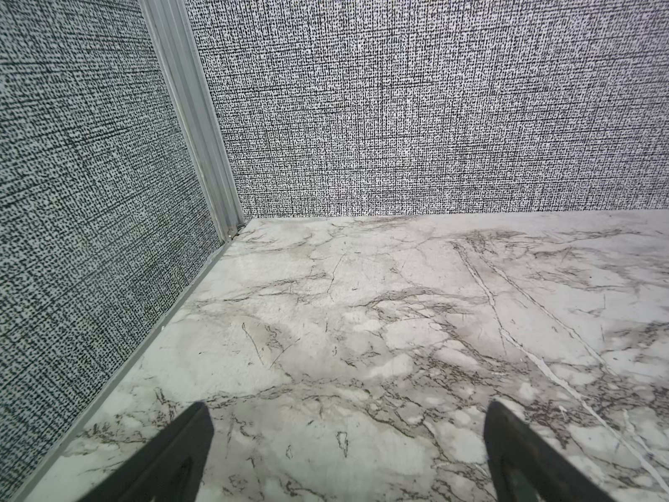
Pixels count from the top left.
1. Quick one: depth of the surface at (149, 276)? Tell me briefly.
14.8 inches.
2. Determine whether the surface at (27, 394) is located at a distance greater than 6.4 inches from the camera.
Yes.
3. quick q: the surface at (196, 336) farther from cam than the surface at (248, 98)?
No.
